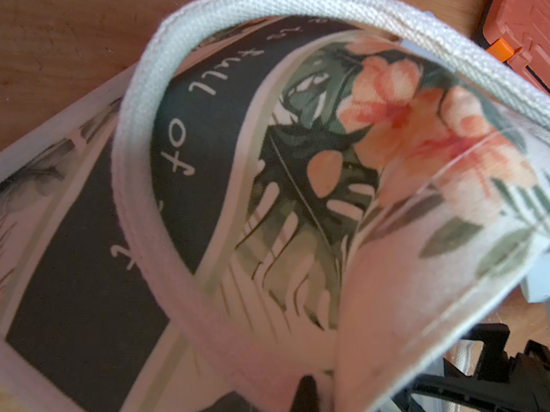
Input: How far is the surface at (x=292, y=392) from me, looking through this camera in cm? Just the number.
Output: 10.8
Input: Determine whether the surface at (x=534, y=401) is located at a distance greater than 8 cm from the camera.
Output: yes
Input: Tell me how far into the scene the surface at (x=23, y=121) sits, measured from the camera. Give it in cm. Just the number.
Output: 30.2
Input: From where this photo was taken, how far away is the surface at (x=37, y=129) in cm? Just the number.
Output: 29.7
